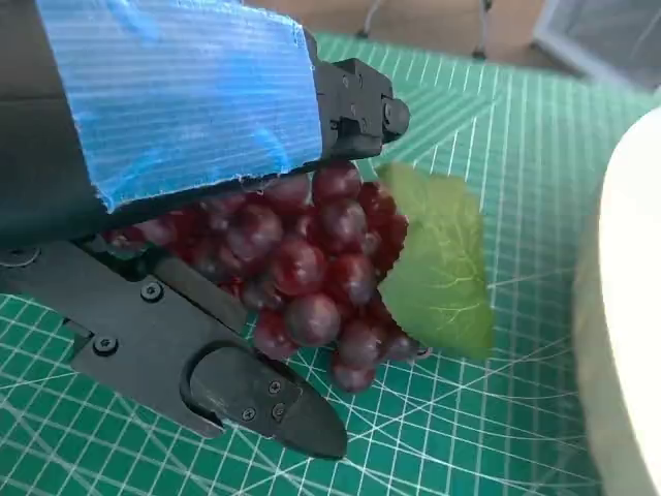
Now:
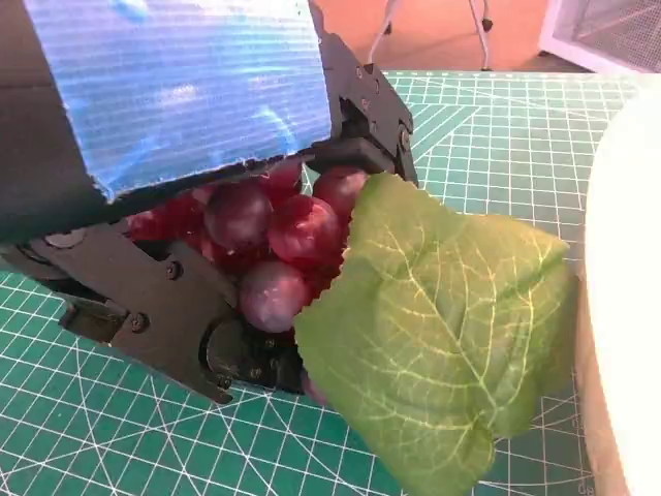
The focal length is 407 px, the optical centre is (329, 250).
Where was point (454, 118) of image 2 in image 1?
[478, 106]
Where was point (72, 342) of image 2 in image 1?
hidden
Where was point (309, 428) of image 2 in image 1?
hidden
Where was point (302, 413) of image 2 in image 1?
hidden
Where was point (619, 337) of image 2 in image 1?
[620, 286]
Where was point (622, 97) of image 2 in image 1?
[618, 108]
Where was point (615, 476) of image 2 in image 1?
[608, 366]
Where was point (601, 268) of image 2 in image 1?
[612, 241]
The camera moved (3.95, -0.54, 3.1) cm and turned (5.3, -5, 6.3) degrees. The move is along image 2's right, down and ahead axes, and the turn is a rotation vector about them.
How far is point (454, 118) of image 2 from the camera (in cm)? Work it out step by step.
In image 1: (478, 106)
Lens distortion: small
With the camera's turn undone = (478, 106) rotated by (-5.3, 5, -6.3) degrees = (499, 126)
Disparity in x = 499 − 454 = 45 px
Pixels from centre = 499 − 329 = 170 px
Depth = (focal length × move right − pixels from centre × move ahead) ÷ disparity = (407 × 3.95 − 170 × 3.1) ÷ 45 = (1607.65 − 527) ÷ 45 = 1080.65 ÷ 45 = 24.0 cm
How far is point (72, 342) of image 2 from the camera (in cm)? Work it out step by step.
In image 1: hidden, so can't triangulate
Depth ≈ 15.8 cm
